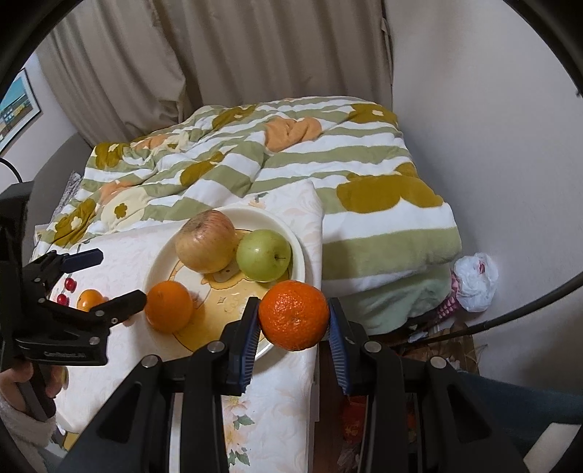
Question: How far is the spot at pixel (315, 384) located from the plate at (297, 250)? Report lengths in centimeters. A rough figure will do.
Answer: 13 centimeters.

Question: Which object, the spot at pixel (315, 384) or the plate at (297, 250), has more distance to the camera?
Answer: The plate at (297, 250).

Question: Tell me the distance between the camera and the spot at pixel (303, 309). Report lengths in centimeters. A rough figure will do.
Answer: 10 centimeters.

Question: How far do you reckon the spot at pixel (264, 189) is from the spot at pixel (364, 212)? Report lengths in centimeters. A rough figure will do.
Answer: 31 centimeters.

Question: Tell me the depth offset from the spot at pixel (264, 189) to the spot at pixel (144, 123). Report lengths in centimeters. A rough figure will do.
Answer: 42 centimeters.

Question: Is the spot at pixel (364, 212) more in the foreground than the spot at pixel (333, 135)?
Answer: Yes.

